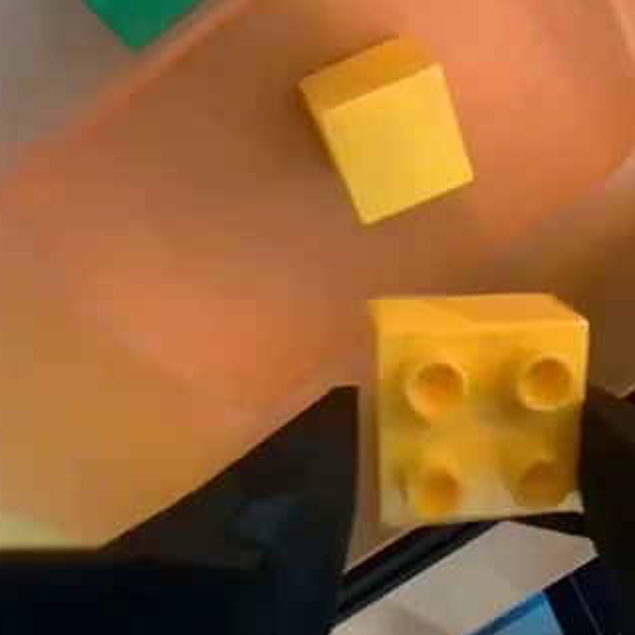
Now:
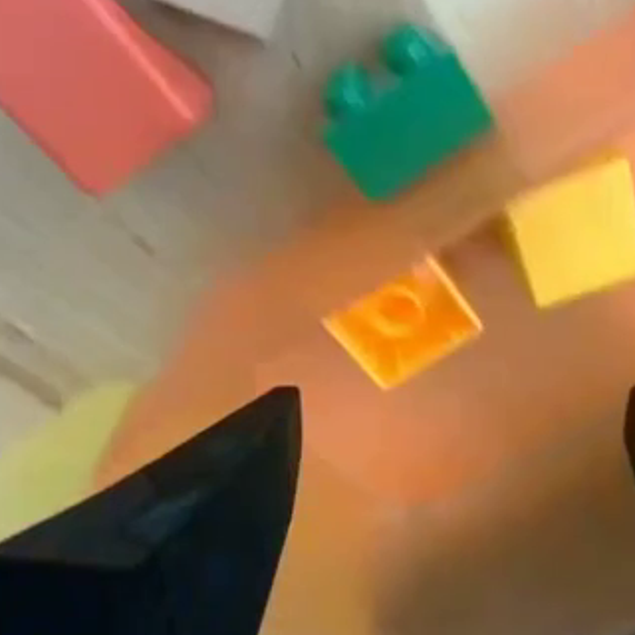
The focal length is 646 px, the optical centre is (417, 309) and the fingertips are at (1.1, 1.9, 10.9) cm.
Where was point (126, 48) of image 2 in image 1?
out of view
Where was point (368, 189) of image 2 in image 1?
[123, 35]
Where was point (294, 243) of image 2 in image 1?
[72, 116]
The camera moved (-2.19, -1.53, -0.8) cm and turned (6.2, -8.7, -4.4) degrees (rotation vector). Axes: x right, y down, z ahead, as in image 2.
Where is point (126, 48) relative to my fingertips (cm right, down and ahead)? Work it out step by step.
Same point in image 1: out of view, so can't triangulate
Estimated depth ≈ 12.4 cm
Right of the camera = (x - centre x) * depth / focal length = (126 - 417) * 12.4 / 646 = -5.6 cm
Down from the camera = (y - centre y) * depth / focal length = (48 - 309) * 12.4 / 646 = -5.0 cm
Offset = (right, down, depth) - fingertips = (-5.6, -5.0, 12.4) - (1.1, 1.9, 10.9) = (-6.7, -6.9, 1.5) cm
Between the fingers? no
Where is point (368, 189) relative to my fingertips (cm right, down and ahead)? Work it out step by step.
Same point in image 1: (123, 35)
Lens distortion: small
Corrected for the turn = (123, 35) rotated by (-6.2, 8.7, 4.4) degrees = (260, 110)
Shift in x = 260 - 368 = -108 px
Pixels from centre = 260 - 417 = -157 px
Depth = (focal length * move right - pixels from centre * move ahead) / shift = (646 * (-2.19) - (-157) * (-0.8)) / (-108) = (-1414.74 - 125.6) / (-108) = -1540.34 / (-108) = 14.3 cm
Right of the camera = (x - centre x) * depth / focal length = (368 - 417) * 14.3 / 646 = -1.1 cm
Down from the camera = (y - centre y) * depth / focal length = (189 - 309) * 14.3 / 646 = -2.7 cm
Offset = (right, down, depth) - fingertips = (-1.1, -2.7, 14.3) - (1.1, 1.9, 10.9) = (-2.2, -4.6, 3.4) cm
Between the fingers? no
